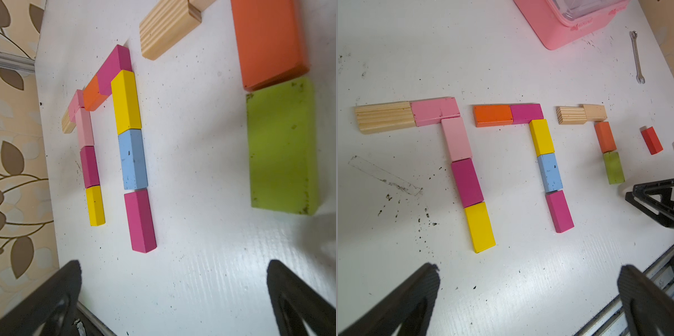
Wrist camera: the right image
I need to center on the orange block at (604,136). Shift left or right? right
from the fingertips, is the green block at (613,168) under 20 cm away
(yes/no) no
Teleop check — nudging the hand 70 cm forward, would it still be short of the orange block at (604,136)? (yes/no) no
